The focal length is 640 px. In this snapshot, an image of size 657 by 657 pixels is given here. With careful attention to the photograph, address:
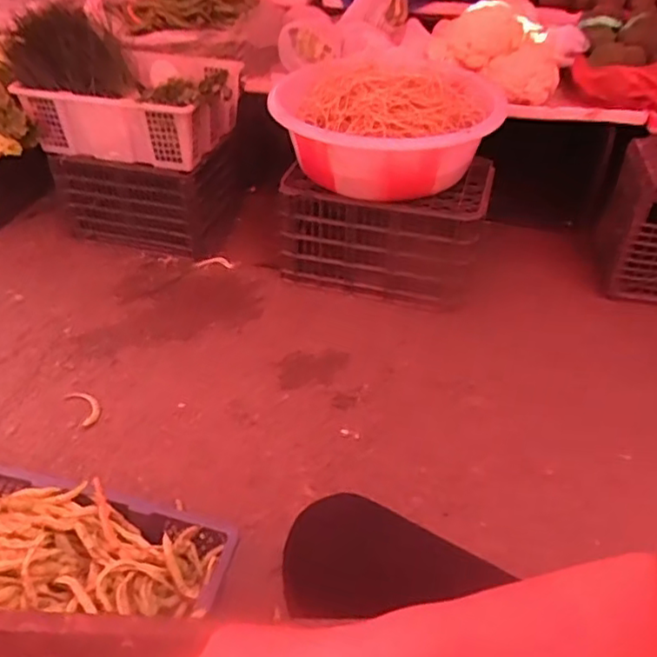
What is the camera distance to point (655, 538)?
1109 millimetres

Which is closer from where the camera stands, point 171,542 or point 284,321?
point 171,542

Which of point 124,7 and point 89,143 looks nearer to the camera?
point 89,143

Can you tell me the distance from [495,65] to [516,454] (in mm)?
1006

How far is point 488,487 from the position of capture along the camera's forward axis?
3.826 ft

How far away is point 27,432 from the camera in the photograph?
1228 millimetres

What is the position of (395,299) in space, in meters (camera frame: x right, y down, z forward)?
(0.165, -0.071, 1.560)

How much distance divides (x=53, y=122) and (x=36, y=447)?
32.44 inches

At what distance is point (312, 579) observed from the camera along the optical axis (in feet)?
1.822

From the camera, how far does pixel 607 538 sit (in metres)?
1.108

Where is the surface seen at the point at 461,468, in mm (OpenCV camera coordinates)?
(247, 262, 1190)

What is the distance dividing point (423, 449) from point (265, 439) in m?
0.303

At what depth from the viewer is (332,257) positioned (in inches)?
60.95

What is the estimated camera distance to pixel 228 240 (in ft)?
5.919

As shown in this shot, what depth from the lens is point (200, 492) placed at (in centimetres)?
113.4

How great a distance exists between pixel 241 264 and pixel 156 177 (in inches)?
11.70

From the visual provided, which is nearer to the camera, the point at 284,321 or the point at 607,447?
the point at 607,447

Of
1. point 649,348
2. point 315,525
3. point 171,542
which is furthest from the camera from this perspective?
point 649,348

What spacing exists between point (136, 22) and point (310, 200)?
862 mm

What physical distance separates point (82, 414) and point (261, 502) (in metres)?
0.411

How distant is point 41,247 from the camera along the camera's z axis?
1778 millimetres

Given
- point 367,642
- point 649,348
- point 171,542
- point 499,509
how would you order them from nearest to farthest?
point 367,642
point 171,542
point 499,509
point 649,348

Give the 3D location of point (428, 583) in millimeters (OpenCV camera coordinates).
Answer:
(85, 219, 547)
